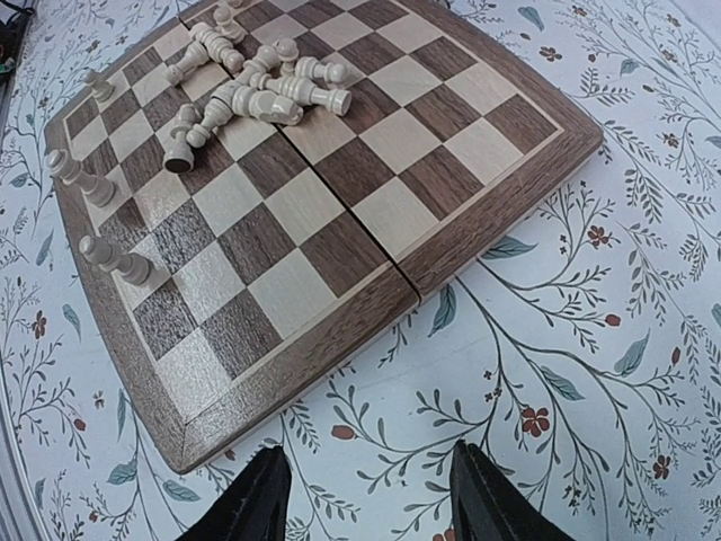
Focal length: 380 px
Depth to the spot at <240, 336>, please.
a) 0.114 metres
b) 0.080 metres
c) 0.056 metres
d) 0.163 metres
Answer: d
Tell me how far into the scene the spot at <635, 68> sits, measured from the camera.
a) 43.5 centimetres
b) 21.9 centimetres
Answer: b
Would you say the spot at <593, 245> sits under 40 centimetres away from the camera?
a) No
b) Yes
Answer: b
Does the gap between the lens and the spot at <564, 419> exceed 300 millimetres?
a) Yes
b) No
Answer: b
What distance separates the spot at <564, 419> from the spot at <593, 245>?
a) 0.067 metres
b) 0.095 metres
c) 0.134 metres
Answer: b
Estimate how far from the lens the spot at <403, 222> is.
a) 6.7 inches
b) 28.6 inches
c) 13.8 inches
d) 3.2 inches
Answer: a
